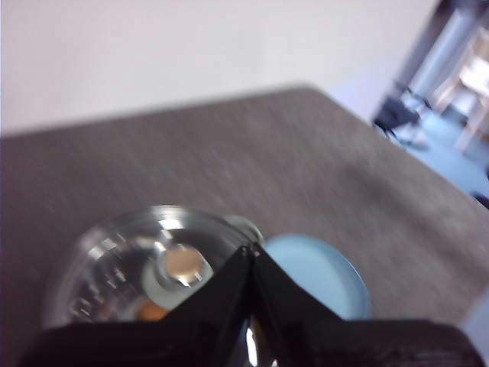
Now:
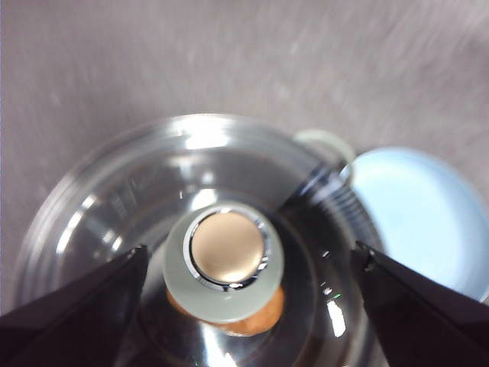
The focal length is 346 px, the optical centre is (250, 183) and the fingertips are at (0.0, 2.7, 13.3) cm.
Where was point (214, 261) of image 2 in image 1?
[175, 269]
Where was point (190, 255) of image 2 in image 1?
[163, 267]
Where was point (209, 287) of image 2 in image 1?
[171, 285]
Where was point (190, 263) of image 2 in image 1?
[163, 271]
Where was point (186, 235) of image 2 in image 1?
[160, 259]
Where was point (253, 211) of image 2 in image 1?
[197, 249]
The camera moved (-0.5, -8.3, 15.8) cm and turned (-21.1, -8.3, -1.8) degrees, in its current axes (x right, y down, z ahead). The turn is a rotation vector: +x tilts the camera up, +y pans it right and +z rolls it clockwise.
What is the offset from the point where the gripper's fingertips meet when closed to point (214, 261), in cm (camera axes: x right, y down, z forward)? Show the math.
Match in image 1: (175, 269)
Lens distortion: small
With the camera's turn undone = (175, 269) rotated by (21.1, 8.3, 1.8) degrees = (227, 138)
Disparity in y = 138 - 261 = -123 px
Pixels from centre = 138 - 183 = -45 px
Depth = (focal length · move down - pixels from centre · move ahead) / disparity = (346 · (-8.3) - (-45) · 15.8) / (-123) = (-2871.8 - (-711)) / (-123) = -2160.8 / (-123) = 17.6 cm
Right of the camera = (x - centre x) · depth / focal length = (214 - 250) · 17.6 / 346 = -1.8 cm
Down from the camera = (y - centre y) · depth / focal length = (261 - 183) · 17.6 / 346 = 4.0 cm
Offset = (right, down, depth) - fingertips = (-1.8, 4.0, 17.6) - (0.0, 2.7, 13.3) = (-1.8, 1.3, 4.3) cm
Would closing now pinch that exact spot? no
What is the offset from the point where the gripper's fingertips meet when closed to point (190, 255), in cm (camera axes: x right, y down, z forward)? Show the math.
Match in image 1: (163, 267)
Lens distortion: small
With the camera's turn undone = (163, 267) rotated by (21.1, 8.3, 1.8) degrees = (216, 135)
Disparity in y = 135 - 255 = -120 px
Pixels from centre = 135 - 183 = -48 px
Depth = (focal length · move down - pixels from centre · move ahead) / disparity = (346 · (-8.3) - (-48) · 15.8) / (-120) = (-2871.8 - (-758.4)) / (-120) = -2113.4 / (-120) = 17.6 cm
Right of the camera = (x - centre x) · depth / focal length = (190 - 250) · 17.6 / 346 = -3.1 cm
Down from the camera = (y - centre y) · depth / focal length = (255 - 183) · 17.6 / 346 = 3.7 cm
Offset = (right, down, depth) - fingertips = (-3.1, 3.7, 17.6) - (0.0, 2.7, 13.3) = (-3.1, 1.0, 4.3) cm
Would closing now pinch that exact spot? no
